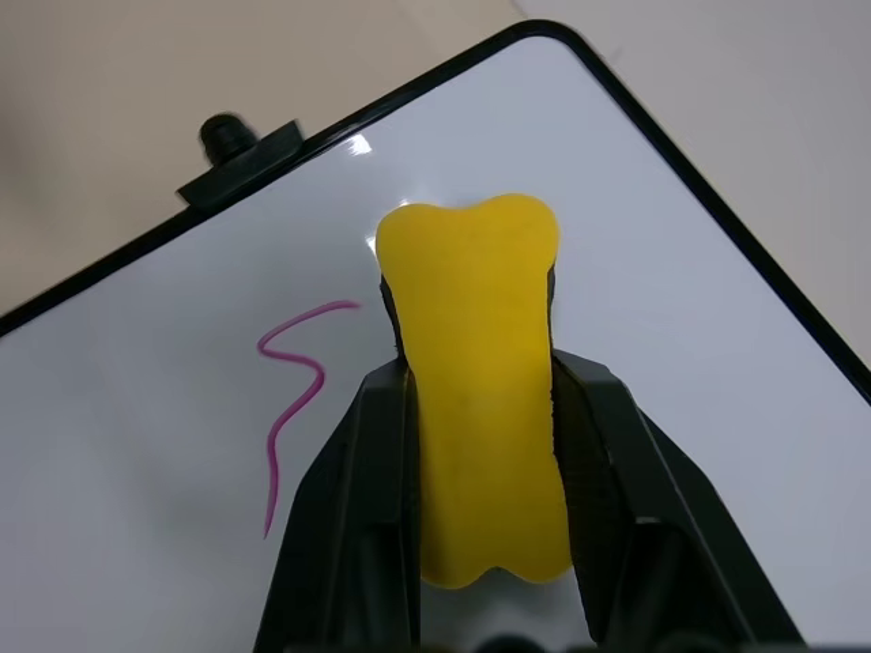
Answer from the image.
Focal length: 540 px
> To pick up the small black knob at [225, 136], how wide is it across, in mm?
11 millimetres
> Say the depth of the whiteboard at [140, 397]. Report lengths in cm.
11.4 centimetres
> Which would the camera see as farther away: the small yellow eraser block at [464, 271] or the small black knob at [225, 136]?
the small black knob
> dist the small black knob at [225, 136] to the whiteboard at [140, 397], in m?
0.061 metres
